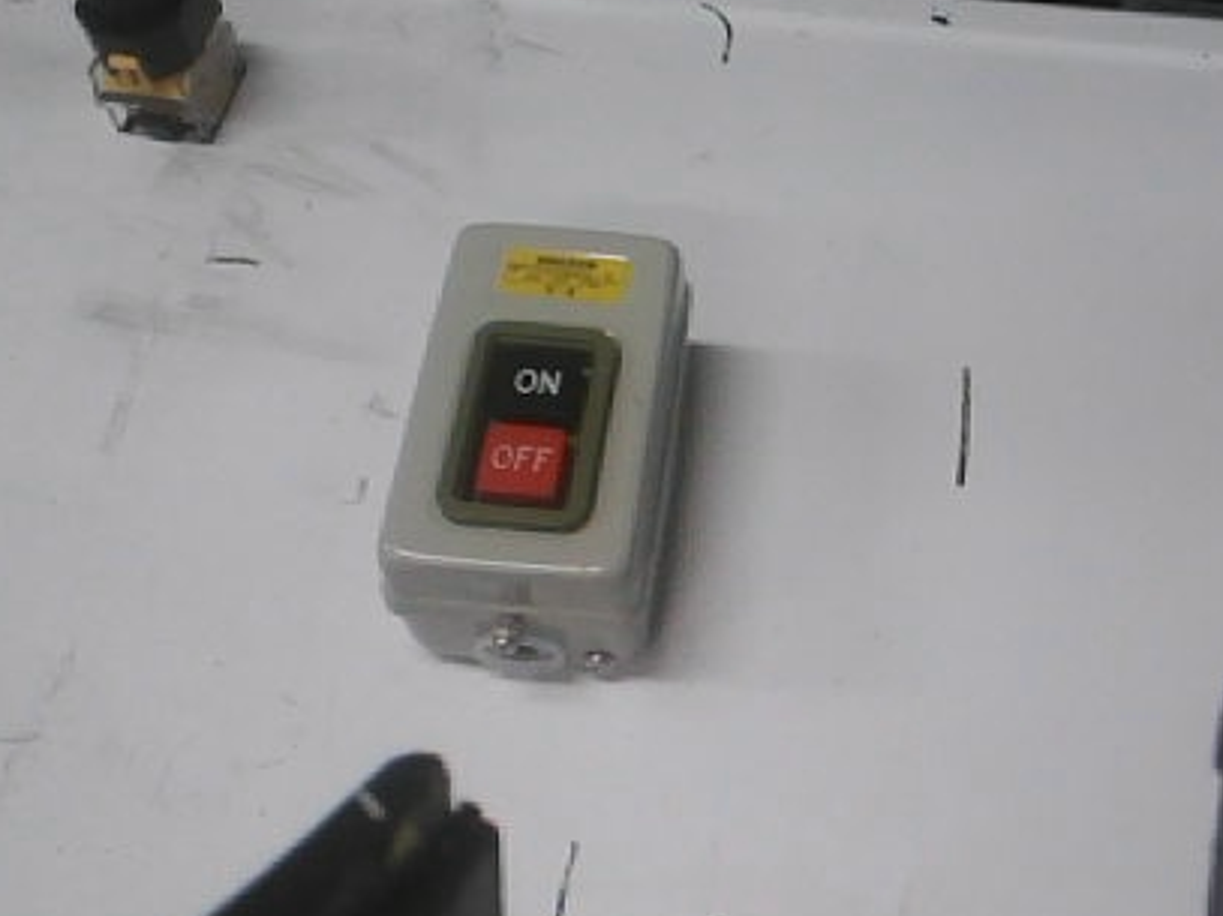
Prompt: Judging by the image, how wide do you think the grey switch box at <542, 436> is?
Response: 6.1 cm

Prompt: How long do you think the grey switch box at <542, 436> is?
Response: 10.5 cm

